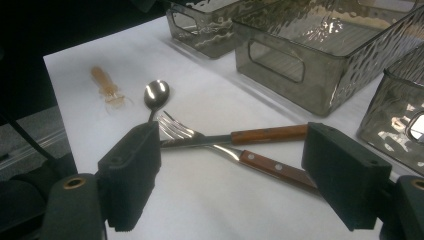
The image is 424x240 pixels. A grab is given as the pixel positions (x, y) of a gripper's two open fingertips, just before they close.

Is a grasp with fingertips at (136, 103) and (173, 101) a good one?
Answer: No

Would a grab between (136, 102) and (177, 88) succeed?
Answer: Yes

